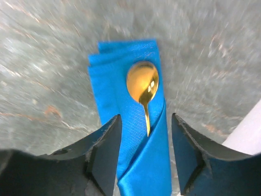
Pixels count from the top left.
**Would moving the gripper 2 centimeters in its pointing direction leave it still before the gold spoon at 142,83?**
yes

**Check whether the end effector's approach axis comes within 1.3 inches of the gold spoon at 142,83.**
yes

